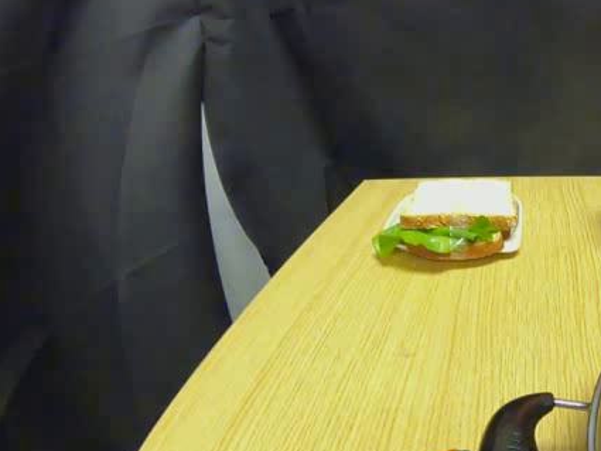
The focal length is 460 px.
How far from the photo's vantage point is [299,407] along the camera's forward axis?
0.273 metres

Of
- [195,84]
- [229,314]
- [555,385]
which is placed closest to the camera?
[555,385]

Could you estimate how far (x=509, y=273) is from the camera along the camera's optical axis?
351mm

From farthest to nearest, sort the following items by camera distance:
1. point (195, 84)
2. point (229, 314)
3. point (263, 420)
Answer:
1. point (229, 314)
2. point (195, 84)
3. point (263, 420)

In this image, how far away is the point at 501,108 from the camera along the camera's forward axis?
58.9cm

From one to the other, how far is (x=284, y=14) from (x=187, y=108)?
0.238 metres

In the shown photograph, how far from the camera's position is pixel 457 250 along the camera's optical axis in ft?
1.211

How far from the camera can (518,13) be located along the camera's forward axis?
51.4cm

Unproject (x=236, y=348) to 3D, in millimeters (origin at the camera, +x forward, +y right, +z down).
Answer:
(349, -58, 104)

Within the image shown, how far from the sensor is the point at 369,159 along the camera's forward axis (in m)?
0.748

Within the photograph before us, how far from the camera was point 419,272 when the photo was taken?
39.0 cm

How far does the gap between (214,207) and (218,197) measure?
19 millimetres

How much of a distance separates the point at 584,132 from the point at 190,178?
601mm

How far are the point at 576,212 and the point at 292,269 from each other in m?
0.315

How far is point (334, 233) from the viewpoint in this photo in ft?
1.661

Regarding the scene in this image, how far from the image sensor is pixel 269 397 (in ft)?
0.947

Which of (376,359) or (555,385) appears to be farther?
(376,359)

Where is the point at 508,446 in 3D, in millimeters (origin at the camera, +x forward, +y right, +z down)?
(121, 59, 84)

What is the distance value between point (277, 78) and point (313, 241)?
387 mm

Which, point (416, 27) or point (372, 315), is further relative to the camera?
point (416, 27)

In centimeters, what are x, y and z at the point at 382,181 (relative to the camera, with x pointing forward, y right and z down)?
(64.2, 11.7, -7.1)

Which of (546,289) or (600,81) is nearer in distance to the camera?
(546,289)

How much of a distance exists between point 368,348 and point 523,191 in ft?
1.114
